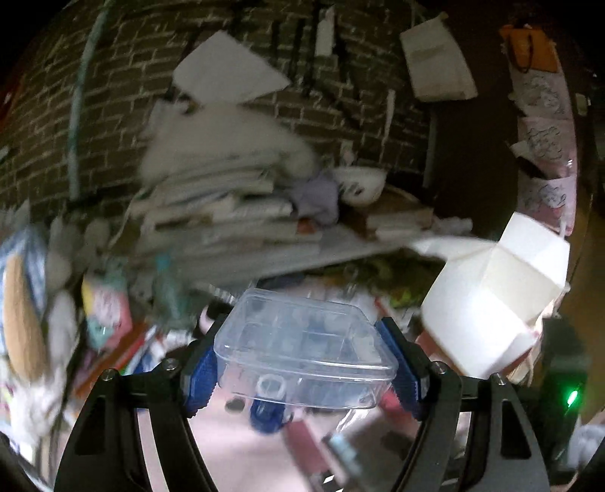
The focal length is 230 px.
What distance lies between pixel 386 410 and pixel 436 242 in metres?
0.224

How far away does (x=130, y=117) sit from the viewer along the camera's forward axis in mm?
408

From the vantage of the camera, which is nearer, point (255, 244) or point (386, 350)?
point (386, 350)

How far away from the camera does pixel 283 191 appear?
39.4cm

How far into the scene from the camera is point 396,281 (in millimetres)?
429

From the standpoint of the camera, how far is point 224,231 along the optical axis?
1.072 feet

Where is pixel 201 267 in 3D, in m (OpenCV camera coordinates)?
(-0.143, 0.013, 0.309)

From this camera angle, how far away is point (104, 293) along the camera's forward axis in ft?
0.698

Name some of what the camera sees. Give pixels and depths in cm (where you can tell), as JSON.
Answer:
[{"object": "open white cardboard box", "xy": [492, 302], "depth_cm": 16.9}, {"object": "clear plastic compartment box", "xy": [299, 321]}]

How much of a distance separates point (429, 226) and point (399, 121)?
1.582 ft

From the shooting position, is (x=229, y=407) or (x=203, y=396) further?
(x=229, y=407)

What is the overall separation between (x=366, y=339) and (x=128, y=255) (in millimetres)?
378

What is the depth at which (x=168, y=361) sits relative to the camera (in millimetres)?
71

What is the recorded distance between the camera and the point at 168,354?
0.793 ft

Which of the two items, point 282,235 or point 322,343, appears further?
point 282,235

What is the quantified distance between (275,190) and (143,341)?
0.328 meters

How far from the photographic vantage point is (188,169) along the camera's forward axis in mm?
358

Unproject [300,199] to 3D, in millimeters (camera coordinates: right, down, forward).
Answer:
(-2, -97, 376)
